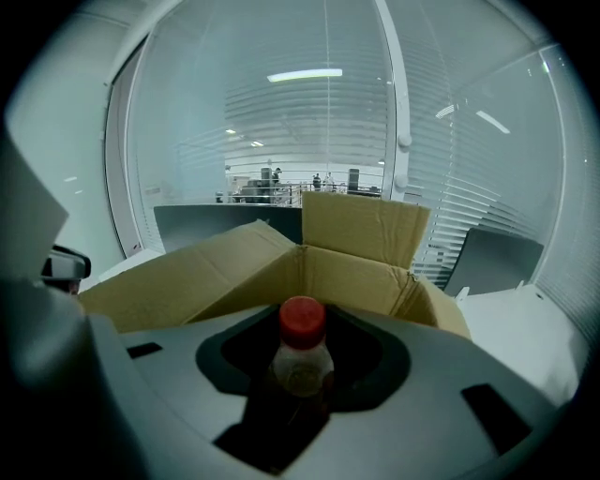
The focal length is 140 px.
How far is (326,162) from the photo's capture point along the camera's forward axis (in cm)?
33.6

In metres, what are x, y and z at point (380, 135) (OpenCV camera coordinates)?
(0.192, -0.245, 0.277)

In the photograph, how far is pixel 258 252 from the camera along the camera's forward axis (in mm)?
195

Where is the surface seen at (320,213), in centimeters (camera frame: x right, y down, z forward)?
(2.7, -3.2, 20.2)

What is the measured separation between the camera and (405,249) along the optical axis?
0.164 metres

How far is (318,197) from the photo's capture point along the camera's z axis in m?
0.195

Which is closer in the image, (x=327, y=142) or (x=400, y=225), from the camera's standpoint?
(x=400, y=225)

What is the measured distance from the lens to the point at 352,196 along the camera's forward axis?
6.83 inches

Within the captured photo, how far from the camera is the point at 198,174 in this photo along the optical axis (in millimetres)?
428

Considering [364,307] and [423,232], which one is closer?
[423,232]

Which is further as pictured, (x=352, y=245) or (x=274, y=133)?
(x=274, y=133)

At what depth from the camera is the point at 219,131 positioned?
0.356 metres

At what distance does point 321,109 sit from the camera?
0.928ft

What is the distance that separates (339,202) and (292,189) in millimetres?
228

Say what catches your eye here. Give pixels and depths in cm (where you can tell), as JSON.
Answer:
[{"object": "red-capped bottle", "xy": [302, 365]}, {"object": "open cardboard box", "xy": [361, 231], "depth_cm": 18.5}]

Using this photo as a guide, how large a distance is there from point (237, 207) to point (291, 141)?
0.228 m

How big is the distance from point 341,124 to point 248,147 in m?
0.264

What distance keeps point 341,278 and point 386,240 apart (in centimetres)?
9.6
